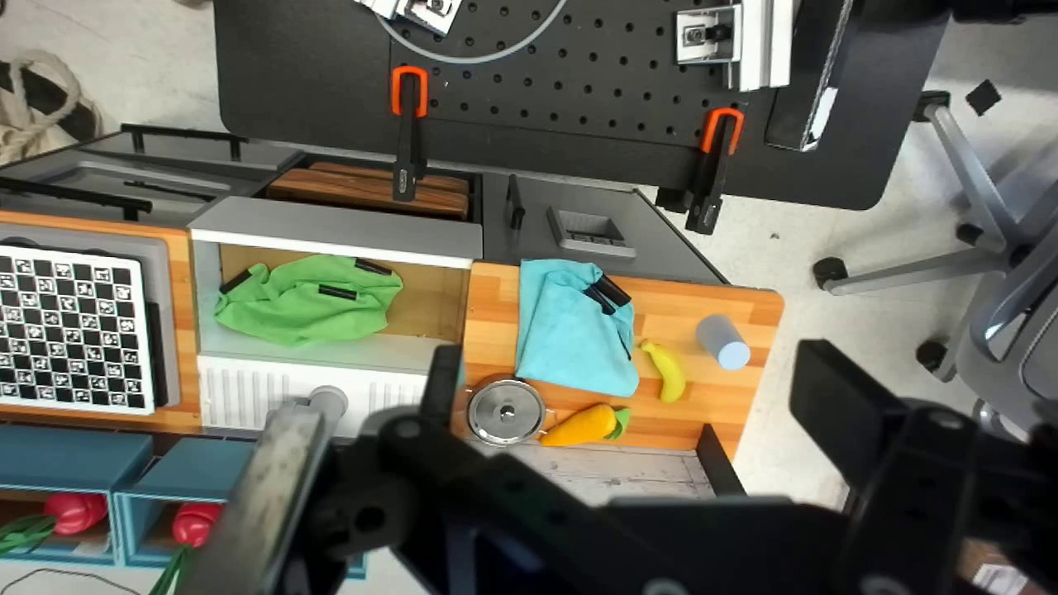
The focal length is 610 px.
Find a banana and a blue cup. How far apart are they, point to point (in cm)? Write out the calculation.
Banana: pixel (666, 373), depth ≈ 74.9 cm
Blue cup: pixel (723, 341), depth ≈ 69.8 cm
Difference across the image ≈ 6.9 cm
Depth difference = 74.9 − 69.8 = 5.1 cm
Straight-line distance = √(difference across the image² + depth difference²) = √(6.9² + 5.1²) = 8.6 cm
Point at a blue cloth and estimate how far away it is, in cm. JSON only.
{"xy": [574, 330], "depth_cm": 73.7}
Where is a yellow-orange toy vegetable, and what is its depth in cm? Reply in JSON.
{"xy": [581, 426], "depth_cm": 80.6}
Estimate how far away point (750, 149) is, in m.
0.554
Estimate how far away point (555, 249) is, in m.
0.808
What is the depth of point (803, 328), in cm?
138.5
